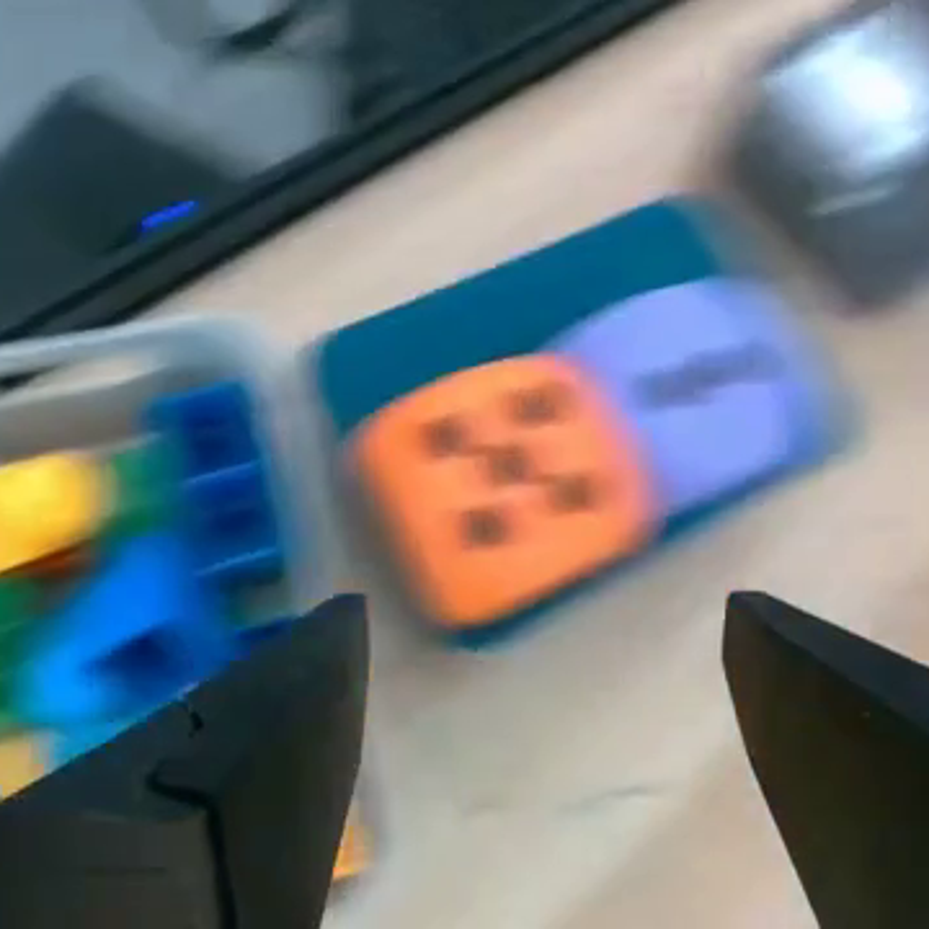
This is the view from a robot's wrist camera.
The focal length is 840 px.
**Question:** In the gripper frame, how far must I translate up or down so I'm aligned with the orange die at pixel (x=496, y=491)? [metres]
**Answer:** The TCP, moving up or down in the gripper frame to center on the orange die at pixel (x=496, y=491), needs to go 0.045 metres down.

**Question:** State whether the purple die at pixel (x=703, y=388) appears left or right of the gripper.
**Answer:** Right, no doubt.

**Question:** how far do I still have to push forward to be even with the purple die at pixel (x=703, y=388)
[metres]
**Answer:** Around 0.199 metres to go.

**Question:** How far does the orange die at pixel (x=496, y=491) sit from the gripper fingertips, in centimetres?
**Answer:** Around 16.7 centimetres to the orange die at pixel (x=496, y=491).

